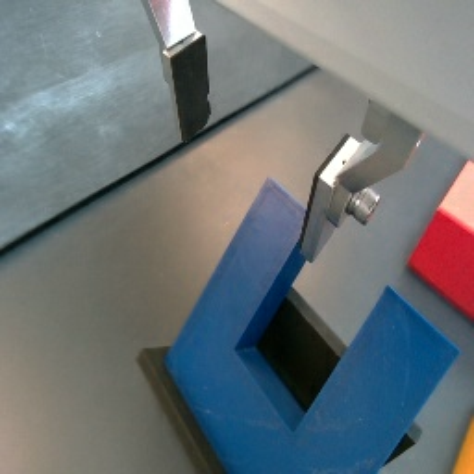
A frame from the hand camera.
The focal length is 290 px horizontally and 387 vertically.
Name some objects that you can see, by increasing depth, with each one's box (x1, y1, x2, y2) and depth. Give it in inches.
1. blue U-shaped block: [167, 180, 457, 474]; 4.5 in
2. red block: [409, 163, 474, 320]; 8.5 in

